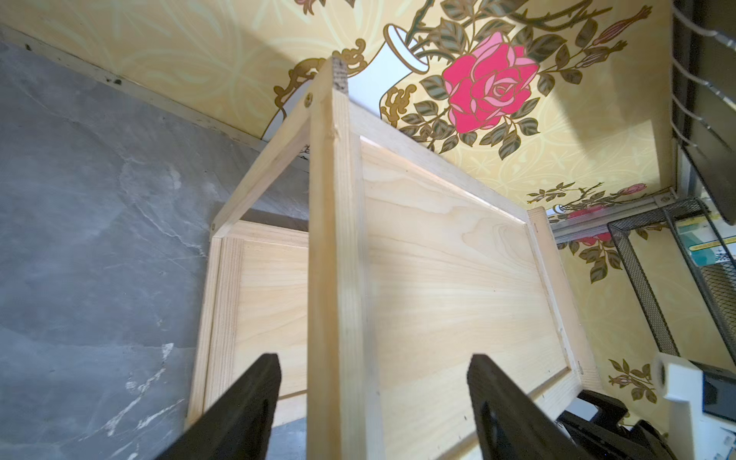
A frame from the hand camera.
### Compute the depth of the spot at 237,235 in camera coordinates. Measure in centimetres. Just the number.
26.3

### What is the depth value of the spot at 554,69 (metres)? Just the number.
0.291

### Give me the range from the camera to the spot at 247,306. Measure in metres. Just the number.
0.251

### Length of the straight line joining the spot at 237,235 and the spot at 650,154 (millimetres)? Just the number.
651

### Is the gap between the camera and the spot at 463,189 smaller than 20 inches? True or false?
true

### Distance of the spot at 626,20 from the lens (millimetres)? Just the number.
248

